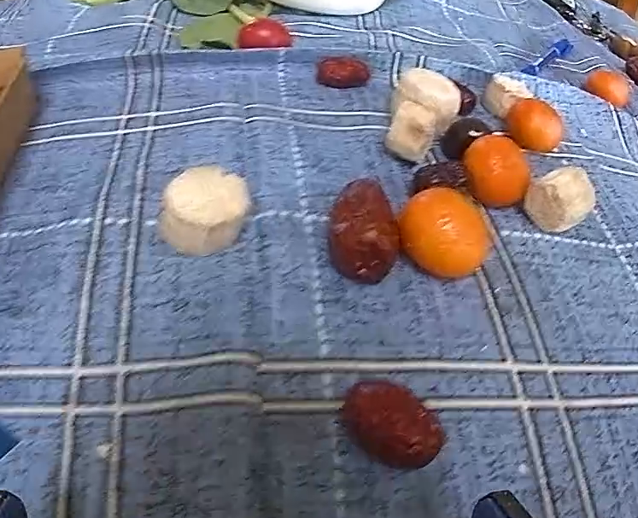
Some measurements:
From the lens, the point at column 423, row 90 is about 251 millimeters away.
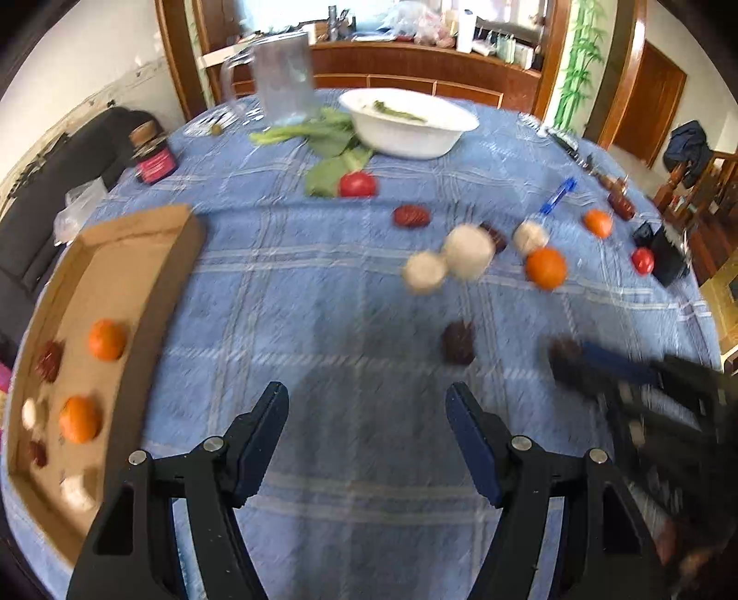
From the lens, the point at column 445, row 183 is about 252 millimeters away.
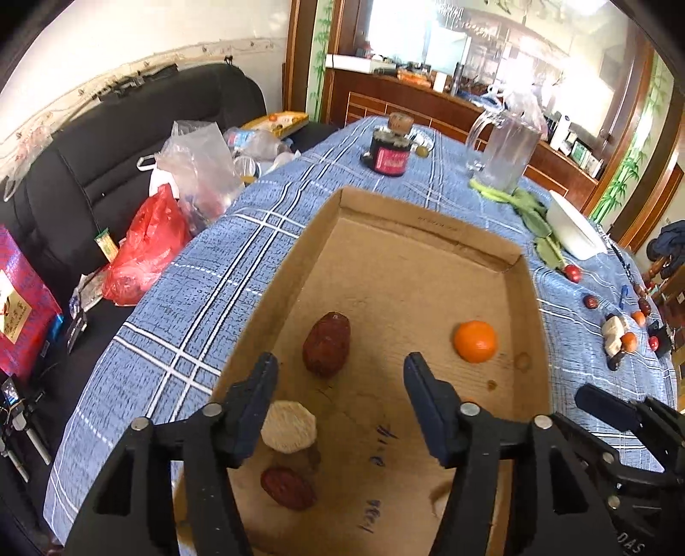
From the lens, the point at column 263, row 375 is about 98 millimeters away.
